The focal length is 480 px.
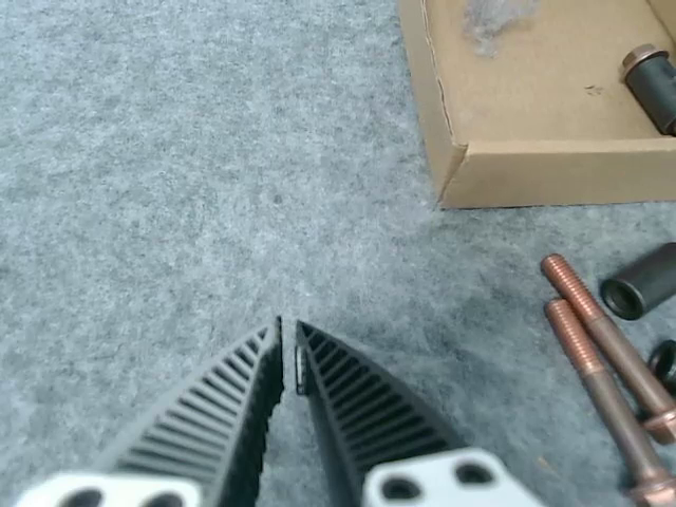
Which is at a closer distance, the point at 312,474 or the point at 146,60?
the point at 312,474

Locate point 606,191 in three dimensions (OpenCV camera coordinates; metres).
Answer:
(0.105, -0.025, 0.187)

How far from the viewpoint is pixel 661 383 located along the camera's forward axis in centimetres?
16.1

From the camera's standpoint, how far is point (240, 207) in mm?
194

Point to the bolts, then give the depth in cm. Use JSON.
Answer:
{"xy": [617, 345], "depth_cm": 16.4}

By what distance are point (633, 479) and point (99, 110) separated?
0.252 m

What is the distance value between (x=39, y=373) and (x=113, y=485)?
121 millimetres

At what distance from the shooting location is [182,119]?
214mm

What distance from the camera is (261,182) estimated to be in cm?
19.9

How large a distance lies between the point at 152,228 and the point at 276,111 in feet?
0.249

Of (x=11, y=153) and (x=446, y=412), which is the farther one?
(x=11, y=153)

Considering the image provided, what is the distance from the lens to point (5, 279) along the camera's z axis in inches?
7.12

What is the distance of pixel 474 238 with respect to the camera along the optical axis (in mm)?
188

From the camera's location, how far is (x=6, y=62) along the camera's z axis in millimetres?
230

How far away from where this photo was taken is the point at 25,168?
0.203m

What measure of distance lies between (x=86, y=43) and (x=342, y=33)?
0.127 metres

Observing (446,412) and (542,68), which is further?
(542,68)

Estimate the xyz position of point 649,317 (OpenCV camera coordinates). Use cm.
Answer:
(11.4, 2.2, 17.6)
